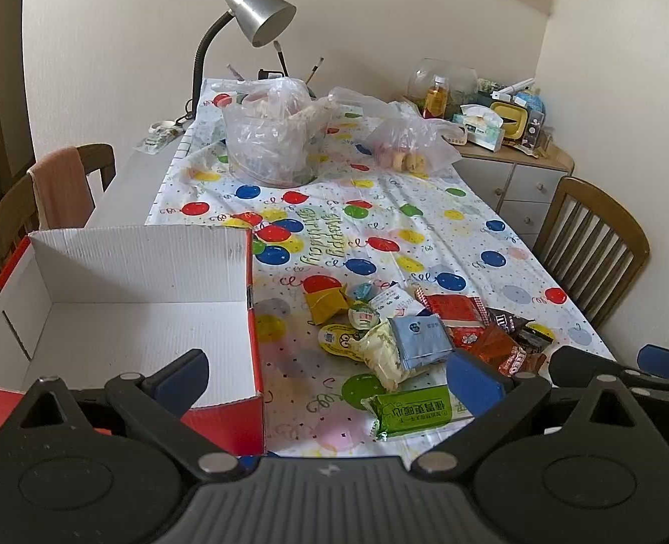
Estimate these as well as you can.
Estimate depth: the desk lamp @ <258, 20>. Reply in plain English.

From the viewpoint of this photo, the desk lamp @ <258, 20> is 68.0 cm away.

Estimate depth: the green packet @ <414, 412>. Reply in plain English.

From the viewpoint of this photo, the green packet @ <414, 412> is 34.0 cm away.

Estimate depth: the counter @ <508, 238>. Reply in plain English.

From the viewpoint of this photo, the counter @ <508, 238> is 67.2 cm away.

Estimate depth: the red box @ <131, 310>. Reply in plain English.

From the viewpoint of this photo, the red box @ <131, 310> is 40.6 cm away.

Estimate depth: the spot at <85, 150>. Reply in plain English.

From the viewpoint of this photo, the spot at <85, 150> is 72.5 cm away.

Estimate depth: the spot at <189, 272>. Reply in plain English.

From the viewpoint of this photo, the spot at <189, 272> is 40.7 cm away.

